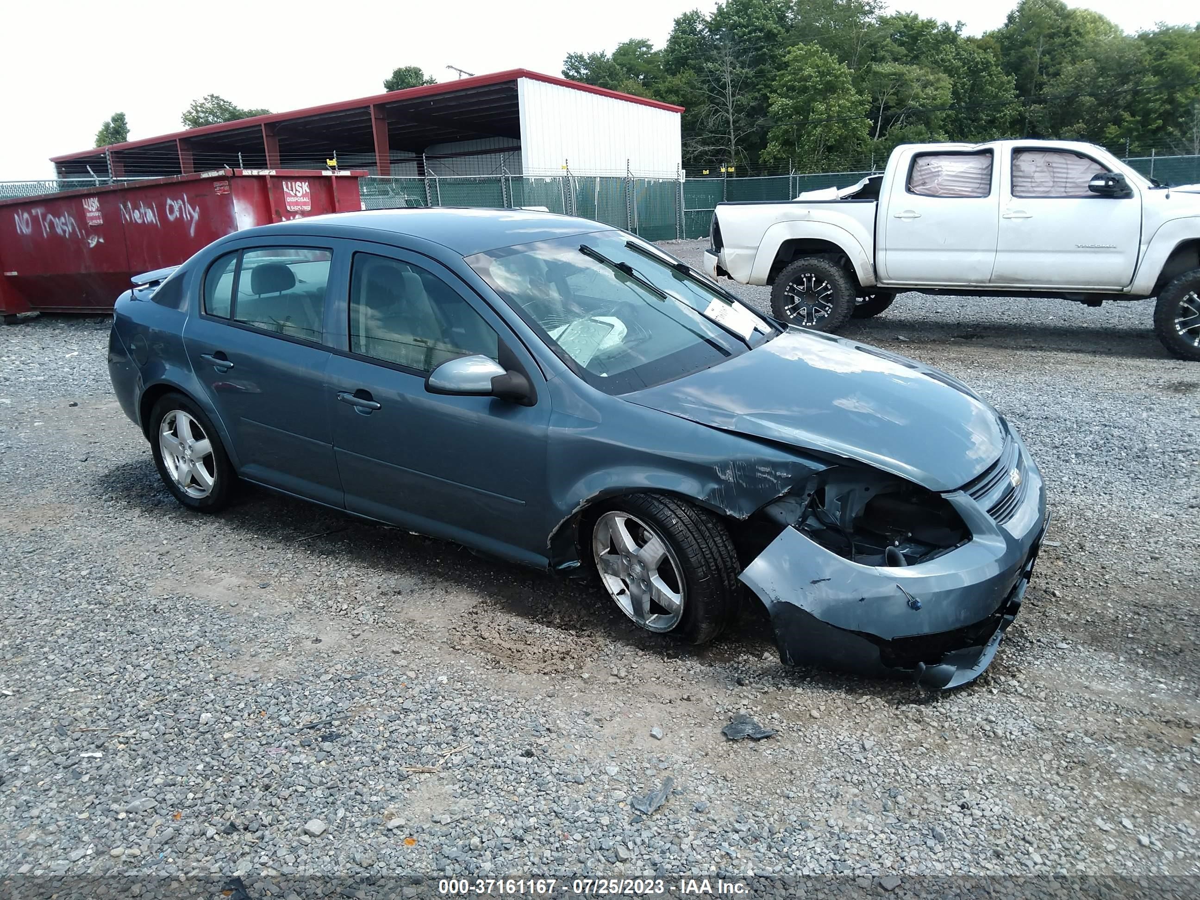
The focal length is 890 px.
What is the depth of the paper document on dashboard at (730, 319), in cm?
438.7
